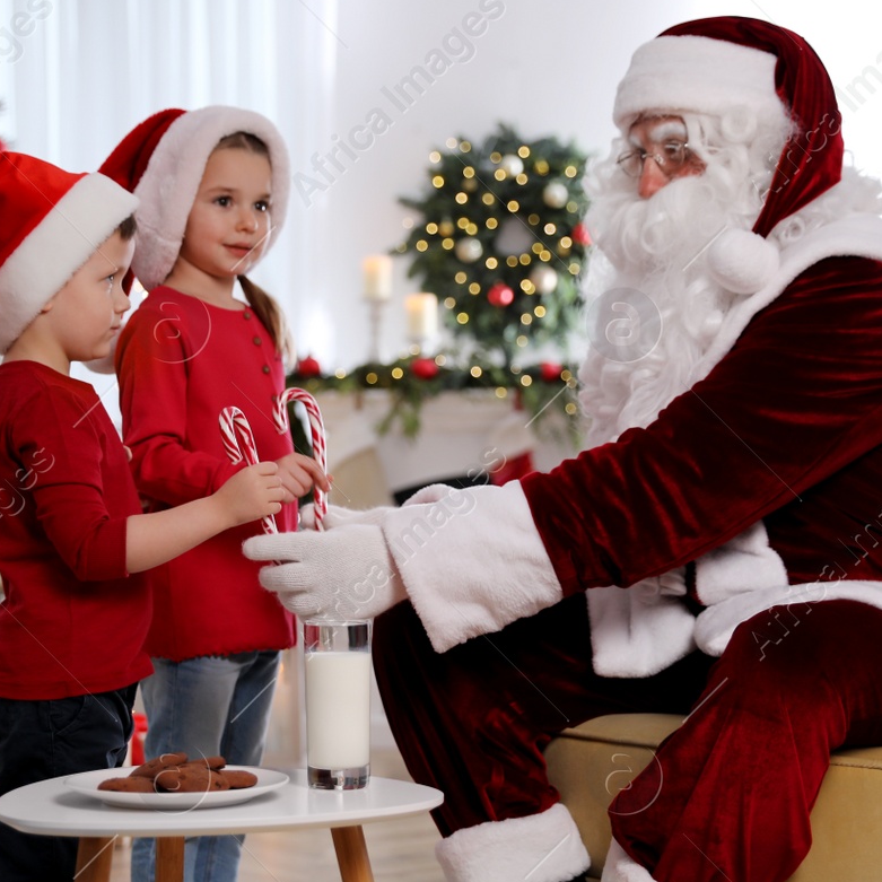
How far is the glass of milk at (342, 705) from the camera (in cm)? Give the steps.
Edge pixels: (338, 621), (338, 789)
Actual size: about 16.0 cm
Size in pixels = 789 - 621 = 168 px
Focal length: about 1460 px
Distance from the camera = focal length * actual size / size in pixels = 1460 * 16.0 / 168 = 139.0 cm
